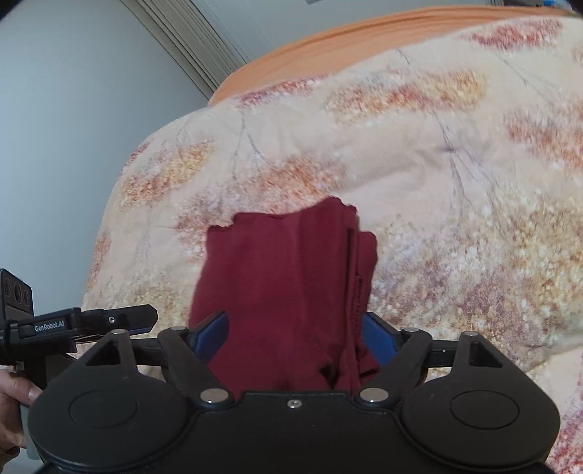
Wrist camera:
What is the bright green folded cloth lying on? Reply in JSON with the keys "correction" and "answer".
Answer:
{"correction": "The folded cloth is dark red, not bright green.", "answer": "It is lying on a pale cover with a floral pattern."}
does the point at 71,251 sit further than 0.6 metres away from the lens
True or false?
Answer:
True.
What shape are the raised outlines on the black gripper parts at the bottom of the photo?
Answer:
They are round, like circles or ovals.
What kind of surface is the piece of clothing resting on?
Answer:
It is resting on a cream-coloured fabric cover with a reddish floral pattern.
